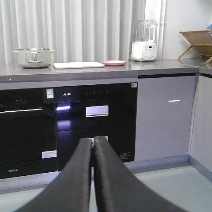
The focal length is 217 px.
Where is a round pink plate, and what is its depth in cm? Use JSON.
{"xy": [114, 62], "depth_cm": 180.6}
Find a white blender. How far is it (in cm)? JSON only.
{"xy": [144, 40], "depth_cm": 199.4}
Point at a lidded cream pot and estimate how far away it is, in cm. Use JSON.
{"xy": [33, 57], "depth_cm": 153.1}
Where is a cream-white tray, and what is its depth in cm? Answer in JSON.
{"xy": [78, 65], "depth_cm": 172.5}
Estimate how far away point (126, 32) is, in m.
2.095
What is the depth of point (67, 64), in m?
1.758
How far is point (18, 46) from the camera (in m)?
1.887
